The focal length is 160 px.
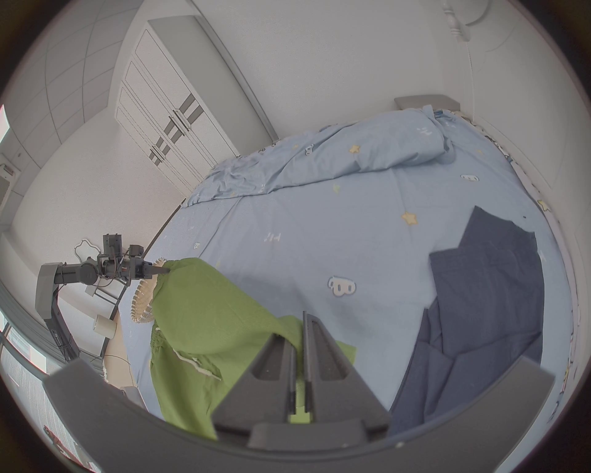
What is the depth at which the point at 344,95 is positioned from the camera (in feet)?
3.180

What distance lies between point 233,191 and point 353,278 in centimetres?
68.9

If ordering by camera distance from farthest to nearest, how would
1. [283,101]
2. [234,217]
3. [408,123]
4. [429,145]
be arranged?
1. [283,101]
2. [234,217]
3. [408,123]
4. [429,145]

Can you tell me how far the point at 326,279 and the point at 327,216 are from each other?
0.165m

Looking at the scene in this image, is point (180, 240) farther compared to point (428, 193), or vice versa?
point (180, 240)

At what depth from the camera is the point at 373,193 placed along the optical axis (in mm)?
369

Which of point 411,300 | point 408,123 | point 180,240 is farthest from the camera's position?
point 180,240

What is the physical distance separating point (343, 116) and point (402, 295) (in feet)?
4.724

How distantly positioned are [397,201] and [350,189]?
0.132 m

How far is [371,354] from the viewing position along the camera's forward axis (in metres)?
0.183

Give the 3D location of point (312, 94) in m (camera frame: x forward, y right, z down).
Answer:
(1.043, 0.145, -1.176)

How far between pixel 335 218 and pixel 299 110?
1357 millimetres

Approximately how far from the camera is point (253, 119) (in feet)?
4.190

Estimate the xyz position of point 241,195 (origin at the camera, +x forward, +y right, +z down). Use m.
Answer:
(0.688, -0.239, -0.185)

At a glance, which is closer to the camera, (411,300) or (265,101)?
(411,300)

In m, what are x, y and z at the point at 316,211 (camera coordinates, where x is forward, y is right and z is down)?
(0.419, 0.057, -0.068)

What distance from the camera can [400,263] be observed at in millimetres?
244

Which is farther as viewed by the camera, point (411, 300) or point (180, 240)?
point (180, 240)

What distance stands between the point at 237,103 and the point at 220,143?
1.308 feet

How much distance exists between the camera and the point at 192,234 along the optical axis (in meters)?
0.703

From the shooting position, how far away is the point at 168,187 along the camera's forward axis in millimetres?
2133

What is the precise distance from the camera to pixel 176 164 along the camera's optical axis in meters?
1.538

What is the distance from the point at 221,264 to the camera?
0.452m
